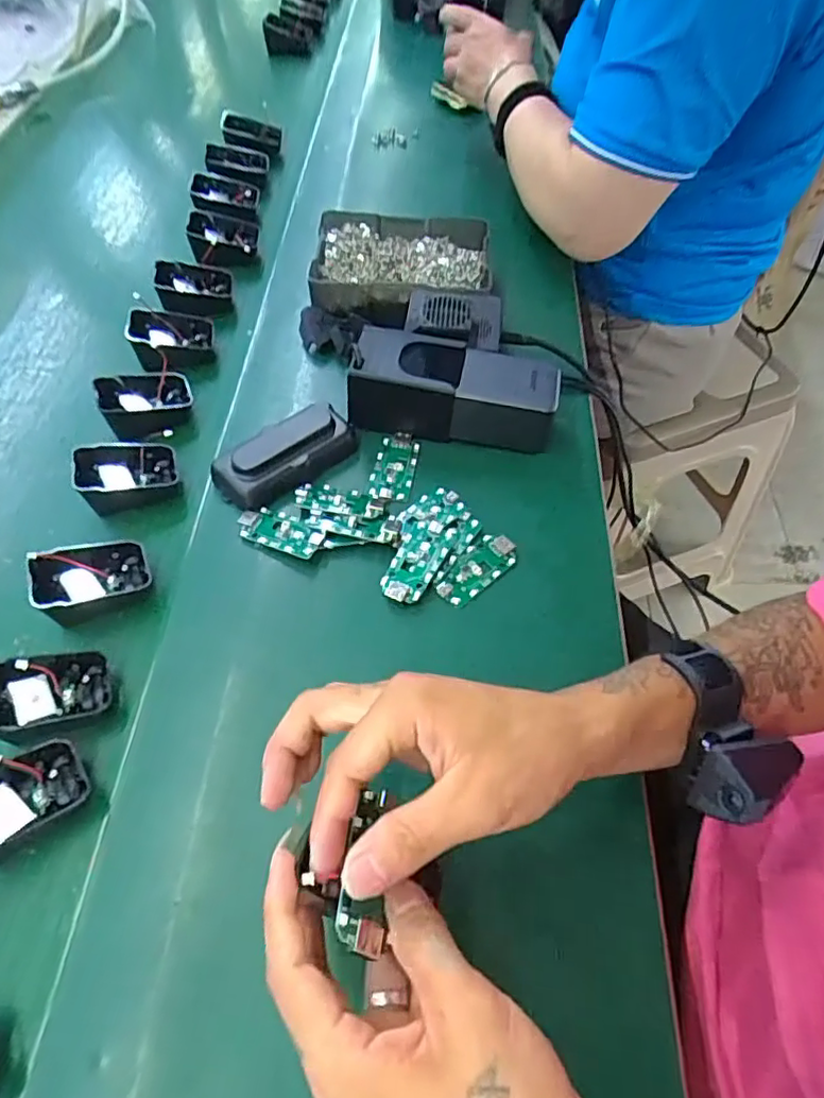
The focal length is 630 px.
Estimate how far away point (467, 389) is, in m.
0.460
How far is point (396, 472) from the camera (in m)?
0.481
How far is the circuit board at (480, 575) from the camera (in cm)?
43.4
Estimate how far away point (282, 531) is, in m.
0.439
